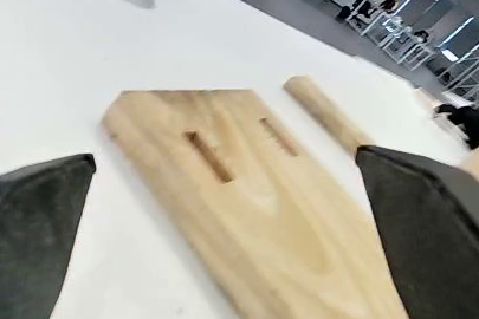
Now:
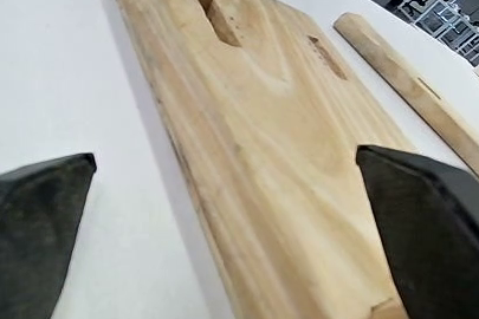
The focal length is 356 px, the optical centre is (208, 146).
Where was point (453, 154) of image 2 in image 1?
hidden
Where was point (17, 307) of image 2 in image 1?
on the gripper
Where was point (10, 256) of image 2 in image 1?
on the gripper
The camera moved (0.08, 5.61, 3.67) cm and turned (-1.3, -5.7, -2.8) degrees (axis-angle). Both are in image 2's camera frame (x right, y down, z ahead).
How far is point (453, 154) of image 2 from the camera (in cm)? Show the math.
Match in image 1: hidden, so can't triangulate
Depth: about 34.5 cm
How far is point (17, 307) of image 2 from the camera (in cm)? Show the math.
Match in image 1: it moves with the camera, so can't triangulate
Depth: about 6.5 cm
